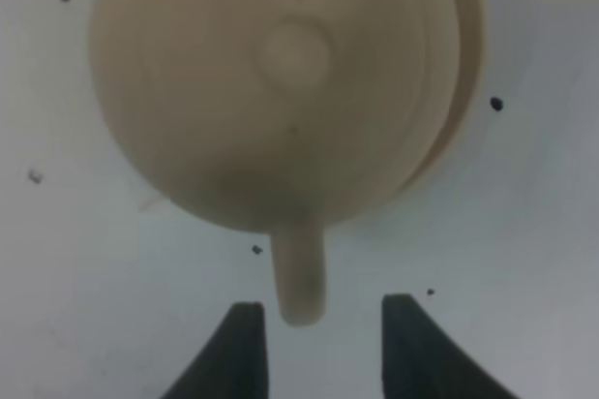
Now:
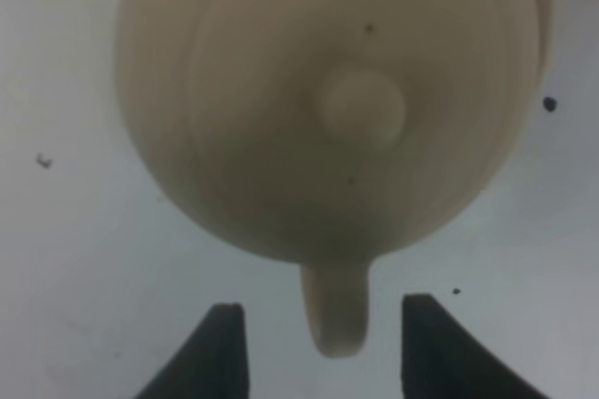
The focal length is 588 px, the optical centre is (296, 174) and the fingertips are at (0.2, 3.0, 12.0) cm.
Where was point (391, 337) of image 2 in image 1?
[374, 342]
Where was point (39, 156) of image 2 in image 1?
[30, 171]
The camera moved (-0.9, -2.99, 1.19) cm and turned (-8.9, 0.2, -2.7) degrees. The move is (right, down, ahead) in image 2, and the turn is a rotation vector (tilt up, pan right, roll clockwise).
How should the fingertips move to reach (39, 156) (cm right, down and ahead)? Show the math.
In image 1: (30, 171)
Lens distortion: small
Without the rotation = (30, 171) rotated by (8.9, -0.2, 2.7) degrees = (26, 66)
Parallax in y = 66 - 156 = -90 px
Pixels from centre = 66 - 174 = -108 px
Depth = (focal length · move down - pixels from centre · move ahead) / parallax = (588 · (-2.99) - (-108) · 1.19) / (-90) = (-1758.12 - (-128.52)) / (-90) = -1629.6 / (-90) = 18.1 cm
Right of the camera = (x - centre x) · depth / focal length = (39 - 296) · 18.1 / 588 = -7.9 cm
Down from the camera = (y - centre y) · depth / focal length = (156 - 174) · 18.1 / 588 = -0.6 cm
Offset = (right, down, depth) - fingertips = (-7.9, -0.6, 18.1) - (0.2, 3.0, 12.0) = (-8.1, -3.6, 6.1) cm
If I closed now, would that point be between the fingertips? no
